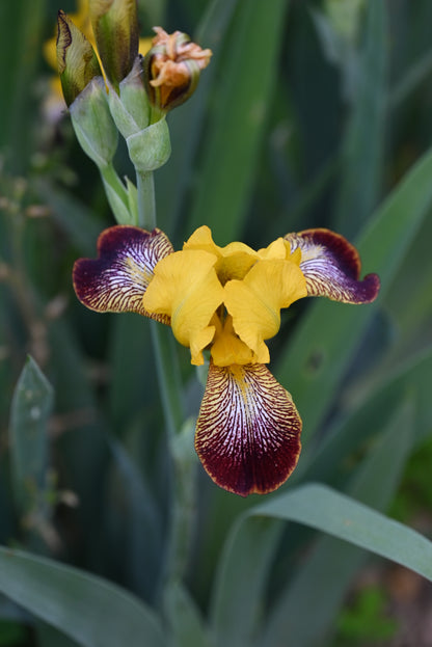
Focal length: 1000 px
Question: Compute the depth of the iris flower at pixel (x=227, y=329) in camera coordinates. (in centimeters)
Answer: 36.4 centimeters

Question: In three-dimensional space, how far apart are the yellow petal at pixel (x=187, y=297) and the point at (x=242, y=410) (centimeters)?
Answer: 4.4 centimeters

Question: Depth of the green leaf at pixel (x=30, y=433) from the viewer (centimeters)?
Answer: 45.2 centimeters

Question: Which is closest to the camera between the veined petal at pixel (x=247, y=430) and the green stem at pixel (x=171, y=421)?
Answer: the veined petal

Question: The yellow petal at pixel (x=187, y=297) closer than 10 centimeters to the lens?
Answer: no

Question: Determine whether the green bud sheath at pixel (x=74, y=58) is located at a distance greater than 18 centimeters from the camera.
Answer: yes

